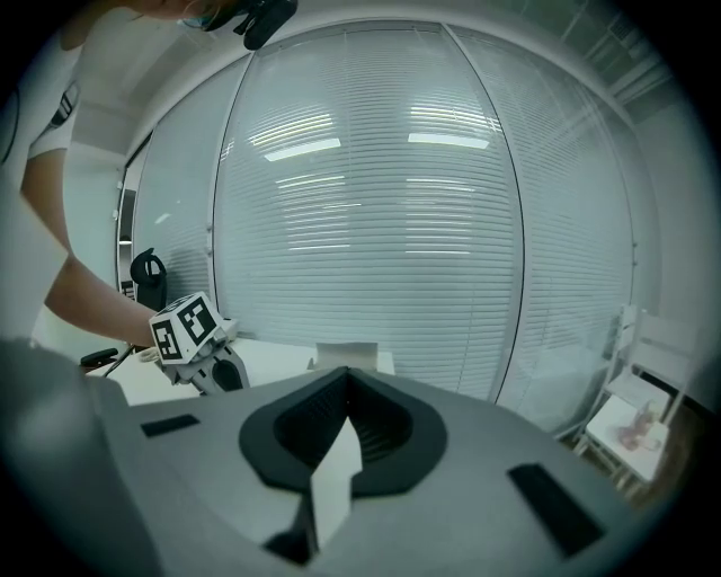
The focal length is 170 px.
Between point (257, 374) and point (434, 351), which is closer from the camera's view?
point (257, 374)

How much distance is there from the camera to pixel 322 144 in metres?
0.46

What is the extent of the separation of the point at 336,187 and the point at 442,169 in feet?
1.06

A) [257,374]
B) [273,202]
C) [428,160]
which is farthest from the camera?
[273,202]

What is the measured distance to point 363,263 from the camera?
491mm

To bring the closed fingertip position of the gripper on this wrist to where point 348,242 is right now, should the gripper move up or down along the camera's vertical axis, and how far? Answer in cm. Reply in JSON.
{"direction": "up", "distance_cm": 18.1}

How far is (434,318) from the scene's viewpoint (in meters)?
0.49

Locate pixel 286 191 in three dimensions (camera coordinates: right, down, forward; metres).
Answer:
(-0.235, -0.313, 0.490)

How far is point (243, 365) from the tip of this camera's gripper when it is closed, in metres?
0.26

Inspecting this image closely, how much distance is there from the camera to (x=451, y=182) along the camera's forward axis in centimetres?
42.2

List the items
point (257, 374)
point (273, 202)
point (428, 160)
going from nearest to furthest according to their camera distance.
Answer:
point (257, 374) < point (428, 160) < point (273, 202)

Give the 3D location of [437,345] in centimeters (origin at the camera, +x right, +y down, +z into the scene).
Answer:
(25.0, 18.6, 49.5)

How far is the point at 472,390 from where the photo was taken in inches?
19.49

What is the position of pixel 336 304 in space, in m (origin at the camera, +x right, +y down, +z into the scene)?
(-0.069, 0.056, 0.518)

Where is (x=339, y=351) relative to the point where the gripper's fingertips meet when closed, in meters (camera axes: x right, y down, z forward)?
(-0.041, 0.108, 0.304)

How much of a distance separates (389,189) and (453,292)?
0.35 metres

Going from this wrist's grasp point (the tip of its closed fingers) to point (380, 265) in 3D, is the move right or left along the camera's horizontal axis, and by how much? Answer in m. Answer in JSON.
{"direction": "right", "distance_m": 0.069}

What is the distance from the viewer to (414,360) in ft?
1.68

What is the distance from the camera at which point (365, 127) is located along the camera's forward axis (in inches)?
16.92

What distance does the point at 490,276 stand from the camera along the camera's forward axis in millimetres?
444

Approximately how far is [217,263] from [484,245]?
940 millimetres

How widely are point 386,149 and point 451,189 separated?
229mm

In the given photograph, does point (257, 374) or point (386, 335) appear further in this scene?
point (386, 335)

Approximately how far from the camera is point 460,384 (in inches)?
19.62

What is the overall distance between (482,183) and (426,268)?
1.082ft

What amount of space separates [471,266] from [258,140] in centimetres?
87.7

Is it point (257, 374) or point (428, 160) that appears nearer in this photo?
point (257, 374)
